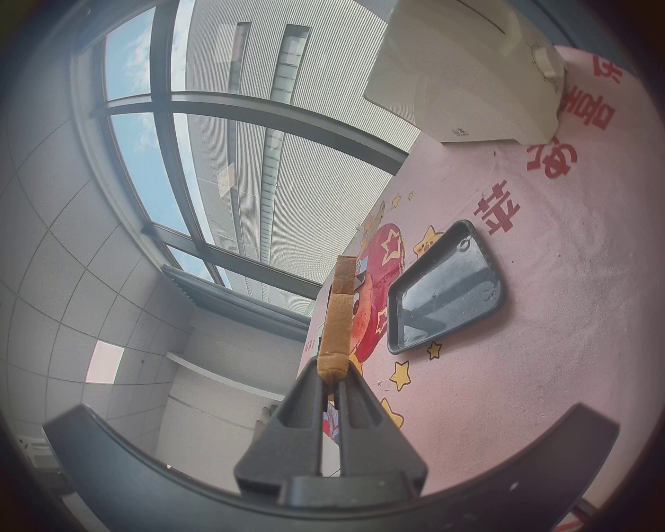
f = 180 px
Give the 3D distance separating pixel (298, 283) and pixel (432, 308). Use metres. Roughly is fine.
1.7 m.

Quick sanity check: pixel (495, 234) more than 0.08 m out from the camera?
Yep.

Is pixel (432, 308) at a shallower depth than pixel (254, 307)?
Yep.

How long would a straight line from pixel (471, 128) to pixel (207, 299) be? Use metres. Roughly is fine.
3.1 m.

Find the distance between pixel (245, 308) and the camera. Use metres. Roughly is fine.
2.2 m.

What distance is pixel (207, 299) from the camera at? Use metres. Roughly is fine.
2.4 m.

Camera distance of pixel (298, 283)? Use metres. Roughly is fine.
1.8 m.

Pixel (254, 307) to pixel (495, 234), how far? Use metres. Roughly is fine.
2.4 m.

